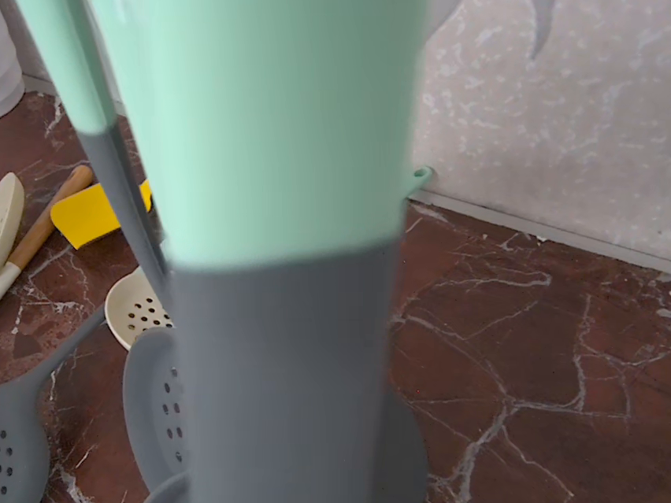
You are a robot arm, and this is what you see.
Question: Which sits in front relative to the camera, the spot at pixel (424, 382) or the spot at pixel (670, 240)?
1. the spot at pixel (424, 382)
2. the spot at pixel (670, 240)
Answer: 1. the spot at pixel (424, 382)

Question: Estimate the camera's range to the spot at pixel (591, 127).
1. 441 millimetres
2. 273 millimetres
3. 713 millimetres
4. 169 millimetres
Answer: 1. 441 millimetres

Question: Let me know the depth of the spot at pixel (430, 337).
1. 615 millimetres
2. 880 millimetres
3. 430 millimetres
4. 300 millimetres
Answer: 3. 430 millimetres

Question: I need to know if the spot at pixel (12, 308) is closer than 200 millimetres to the camera.
1. Yes
2. No
Answer: 2. No

Question: Need depth of the spot at pixel (642, 233) from the camera.
1. 1351 millimetres
2. 811 millimetres
3. 486 millimetres
Answer: 3. 486 millimetres

Question: distance camera the spot at pixel (526, 90)
1. 970 millimetres
2. 442 millimetres
3. 2127 millimetres
Answer: 2. 442 millimetres

Question: What's the spatial distance between the spot at pixel (430, 337) and the spot at pixel (526, 90)?
1. 190 millimetres
2. 391 millimetres
Answer: 1. 190 millimetres

